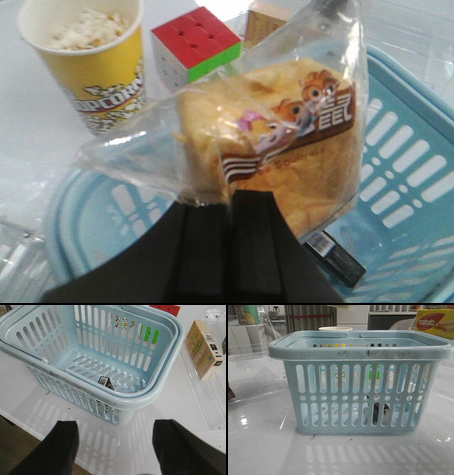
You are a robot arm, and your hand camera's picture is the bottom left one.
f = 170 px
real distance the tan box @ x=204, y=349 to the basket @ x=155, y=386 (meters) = 0.29
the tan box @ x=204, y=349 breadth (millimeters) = 82
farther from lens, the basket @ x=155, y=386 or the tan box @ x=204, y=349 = tan box
